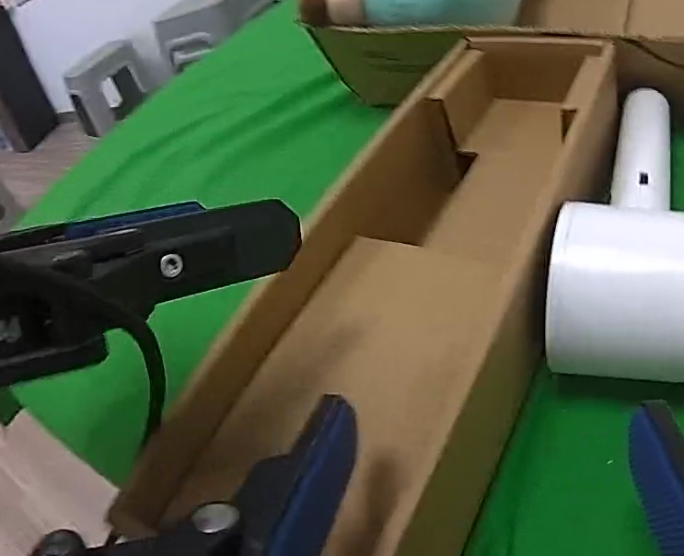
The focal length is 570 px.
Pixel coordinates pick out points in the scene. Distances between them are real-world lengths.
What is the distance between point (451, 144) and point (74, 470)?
1262 mm

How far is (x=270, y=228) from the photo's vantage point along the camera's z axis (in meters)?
0.146

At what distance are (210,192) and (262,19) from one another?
1.207 ft

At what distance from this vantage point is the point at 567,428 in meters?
0.168

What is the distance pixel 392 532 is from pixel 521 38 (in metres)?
0.226

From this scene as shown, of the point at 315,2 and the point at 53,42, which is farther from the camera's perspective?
the point at 53,42

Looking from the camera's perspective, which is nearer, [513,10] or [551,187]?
[551,187]

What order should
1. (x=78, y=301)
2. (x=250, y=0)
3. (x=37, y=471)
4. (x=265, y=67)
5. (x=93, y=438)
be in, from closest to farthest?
(x=78, y=301), (x=93, y=438), (x=265, y=67), (x=37, y=471), (x=250, y=0)

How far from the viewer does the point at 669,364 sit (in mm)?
144

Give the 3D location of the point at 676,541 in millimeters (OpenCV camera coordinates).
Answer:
(52, 46, 74)

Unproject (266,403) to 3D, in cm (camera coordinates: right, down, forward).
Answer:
(-2.5, 3.8, 17.2)

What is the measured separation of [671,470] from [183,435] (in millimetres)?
130

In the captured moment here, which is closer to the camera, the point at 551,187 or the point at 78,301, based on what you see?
the point at 78,301

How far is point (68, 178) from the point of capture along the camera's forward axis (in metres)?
0.497

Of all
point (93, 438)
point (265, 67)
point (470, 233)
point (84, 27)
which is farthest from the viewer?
point (84, 27)

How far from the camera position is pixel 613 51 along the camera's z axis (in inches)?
8.51

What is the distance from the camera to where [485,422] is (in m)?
0.142

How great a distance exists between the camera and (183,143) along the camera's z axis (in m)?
0.441

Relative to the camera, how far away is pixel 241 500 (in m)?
0.089

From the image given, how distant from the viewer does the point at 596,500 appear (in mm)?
149

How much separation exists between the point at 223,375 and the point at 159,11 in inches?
96.76

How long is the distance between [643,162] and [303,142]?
0.753 ft

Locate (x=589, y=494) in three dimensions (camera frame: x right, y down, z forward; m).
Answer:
(0.072, 0.068, 0.151)
